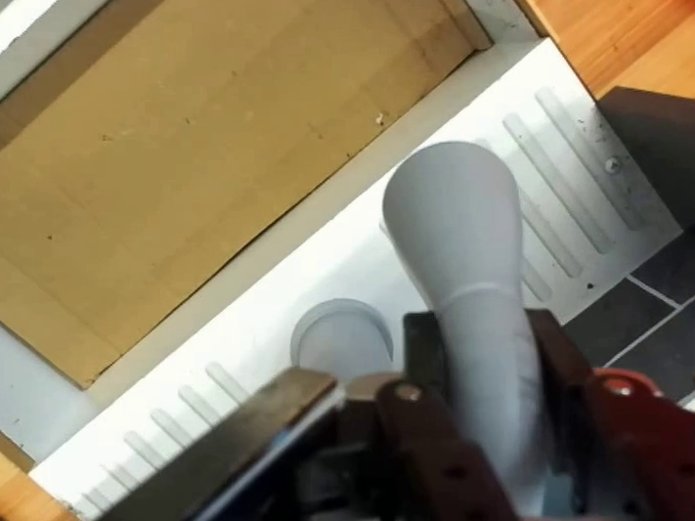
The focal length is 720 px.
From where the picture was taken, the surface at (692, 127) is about 10 inches away.
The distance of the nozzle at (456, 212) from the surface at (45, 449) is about 12 inches.
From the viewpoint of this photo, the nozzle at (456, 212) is 7 inches away.
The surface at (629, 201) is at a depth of 13 inches.
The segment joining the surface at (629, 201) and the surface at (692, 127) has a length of 3 inches.
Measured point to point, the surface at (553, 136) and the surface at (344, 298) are 5 inches apart.
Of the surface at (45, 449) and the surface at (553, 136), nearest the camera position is the surface at (553, 136).
